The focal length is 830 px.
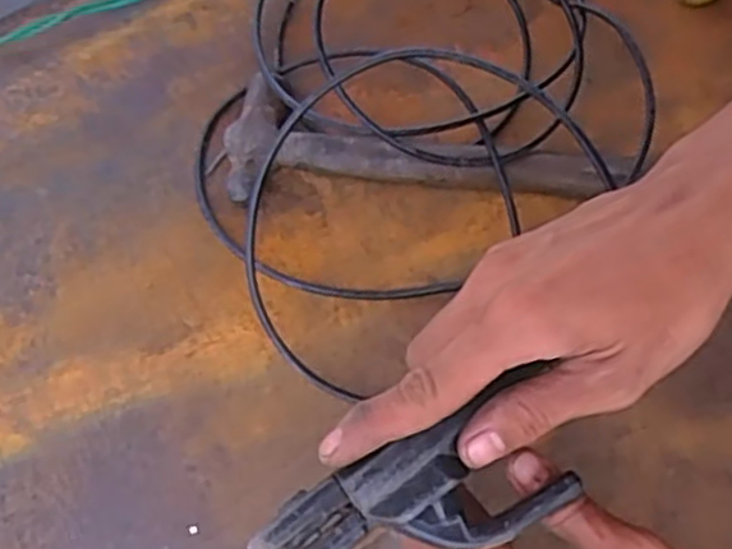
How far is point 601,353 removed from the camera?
30.3cm

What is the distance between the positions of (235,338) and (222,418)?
1.80 inches

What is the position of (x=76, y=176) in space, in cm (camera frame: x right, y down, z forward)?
(-18.1, -6.1, 50.9)

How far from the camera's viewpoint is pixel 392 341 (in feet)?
1.543

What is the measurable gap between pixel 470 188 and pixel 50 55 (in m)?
0.298

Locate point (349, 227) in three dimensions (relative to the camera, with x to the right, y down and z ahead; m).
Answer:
(-0.010, -0.029, 0.501)

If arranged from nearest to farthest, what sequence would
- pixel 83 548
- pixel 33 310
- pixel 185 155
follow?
1. pixel 83 548
2. pixel 33 310
3. pixel 185 155

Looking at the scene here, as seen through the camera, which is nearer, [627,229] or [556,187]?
[627,229]

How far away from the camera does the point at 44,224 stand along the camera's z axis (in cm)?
49.0

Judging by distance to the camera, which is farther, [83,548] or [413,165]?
[413,165]

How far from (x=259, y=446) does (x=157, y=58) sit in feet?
0.901

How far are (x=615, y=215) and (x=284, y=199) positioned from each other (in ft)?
0.800

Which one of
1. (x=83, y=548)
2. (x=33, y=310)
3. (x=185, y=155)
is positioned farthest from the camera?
(x=185, y=155)

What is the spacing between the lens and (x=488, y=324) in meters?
0.302

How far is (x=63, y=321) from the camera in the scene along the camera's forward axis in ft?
1.533

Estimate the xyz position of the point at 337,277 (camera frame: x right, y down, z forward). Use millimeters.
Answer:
(-17, 2, 488)

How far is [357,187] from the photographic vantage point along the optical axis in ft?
1.693

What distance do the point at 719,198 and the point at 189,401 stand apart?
0.284m

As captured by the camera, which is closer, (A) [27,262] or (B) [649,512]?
(B) [649,512]

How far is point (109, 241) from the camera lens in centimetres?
49.0

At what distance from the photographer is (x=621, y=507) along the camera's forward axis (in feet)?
1.408

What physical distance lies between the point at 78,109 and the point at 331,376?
0.806 ft

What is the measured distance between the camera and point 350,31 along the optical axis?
1.873 feet
